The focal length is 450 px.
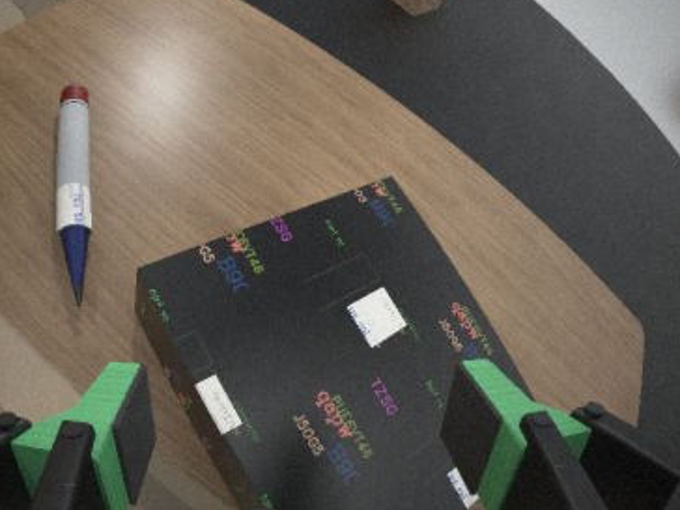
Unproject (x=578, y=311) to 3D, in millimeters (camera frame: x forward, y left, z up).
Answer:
(331, -197, -46)

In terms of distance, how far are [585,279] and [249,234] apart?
314 mm

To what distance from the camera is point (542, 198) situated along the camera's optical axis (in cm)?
171.0

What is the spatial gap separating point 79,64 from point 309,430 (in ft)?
0.85

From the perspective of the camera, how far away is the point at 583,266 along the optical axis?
364 millimetres

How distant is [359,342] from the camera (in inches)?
6.91

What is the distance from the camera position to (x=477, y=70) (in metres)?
2.03

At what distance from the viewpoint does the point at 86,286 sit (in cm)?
18.2

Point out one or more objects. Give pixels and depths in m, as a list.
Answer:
- box (324, 370): 0.164 m
- marker (73, 184): 0.184 m

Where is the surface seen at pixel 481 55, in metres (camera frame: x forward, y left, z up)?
(2.156, -0.787, 1.049)

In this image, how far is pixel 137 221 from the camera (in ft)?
0.68

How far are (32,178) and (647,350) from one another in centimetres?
213.9

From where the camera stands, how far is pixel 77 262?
173mm

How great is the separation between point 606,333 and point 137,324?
35.9 centimetres

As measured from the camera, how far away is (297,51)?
0.33m
